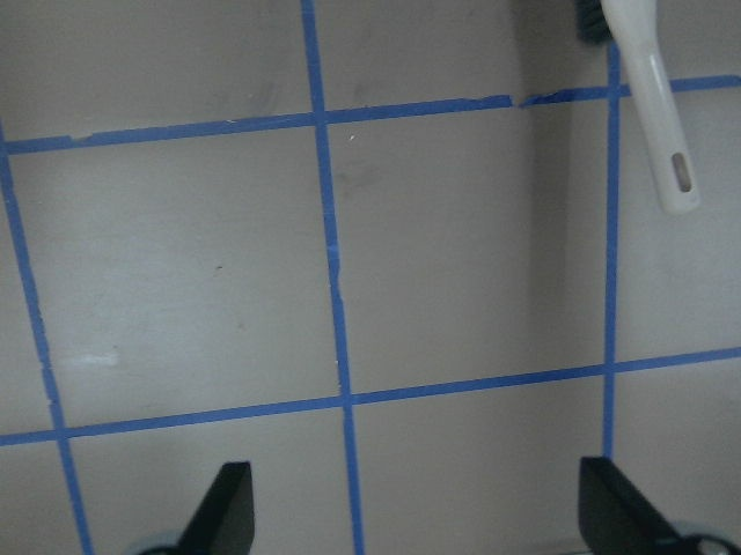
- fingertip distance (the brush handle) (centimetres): 35.7
